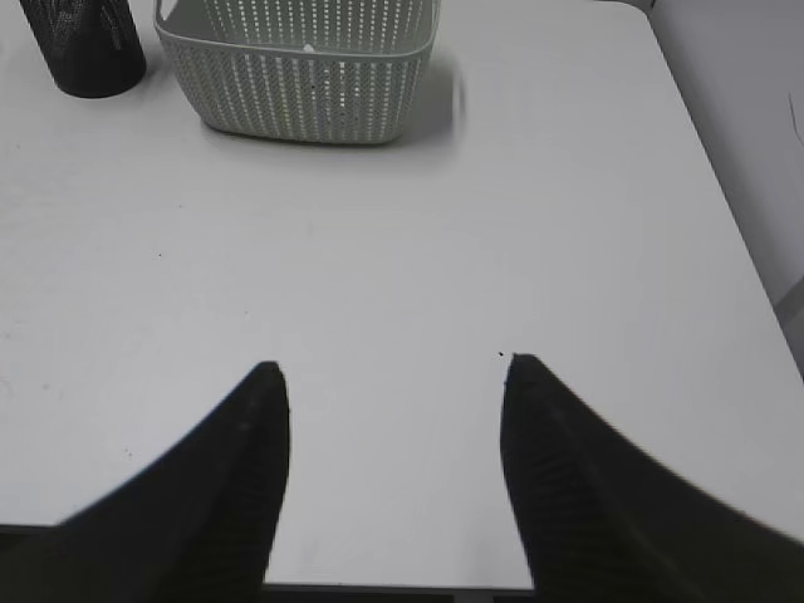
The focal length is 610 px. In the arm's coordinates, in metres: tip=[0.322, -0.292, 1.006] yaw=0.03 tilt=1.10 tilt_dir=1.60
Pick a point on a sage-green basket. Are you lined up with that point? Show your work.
Sage-green basket: at (308, 94)
Spot straight below the gripper: below the image
Error right in the image ≈ -0.057 m
Error up in the image ≈ 0.323 m
Image right, in the arm's axes = (cos(yaw), sin(yaw)) = (cos(0.03), sin(0.03)) = (1.000, 0.030)
Image up, in the arm's axes = (-sin(yaw), cos(yaw)) = (-0.030, 1.000)
Move = error right × image right + error up × image up = -0.057 × (1.000, 0.030) + 0.323 × (-0.030, 1.000) = (-0.067, 0.321) m
Target = tip + move = (0.322, -0.292) + (-0.067, 0.321) = (0.255, 0.029) m
Distance to move = √((-0.067)² + 0.321²) = 0.328 m
Lined up (within 0.02 m)? 0.328 ≥ 0.02, so no
